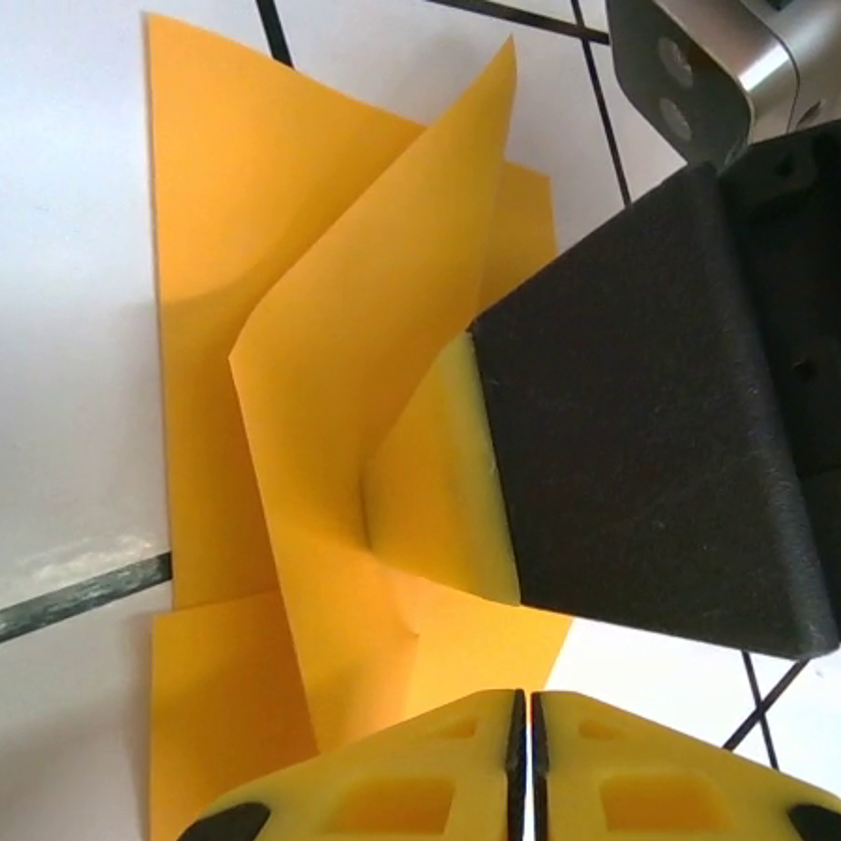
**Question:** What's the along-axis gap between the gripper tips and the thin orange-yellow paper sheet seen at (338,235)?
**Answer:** 7.0 cm

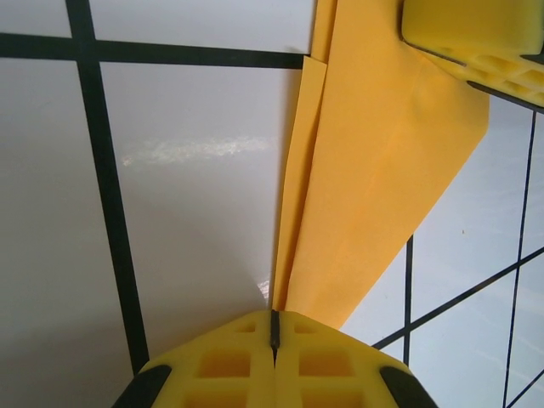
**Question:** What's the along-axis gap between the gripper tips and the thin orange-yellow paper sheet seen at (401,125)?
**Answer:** 4.5 cm

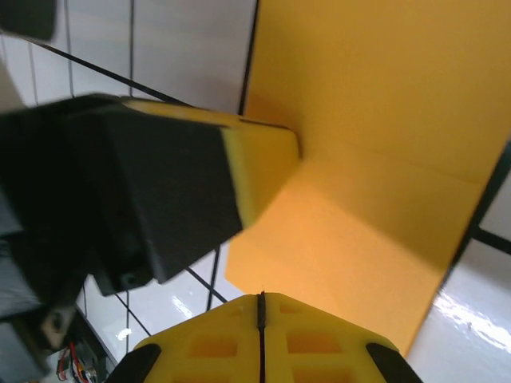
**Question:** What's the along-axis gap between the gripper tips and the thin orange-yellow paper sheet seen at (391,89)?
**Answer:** 3.8 cm

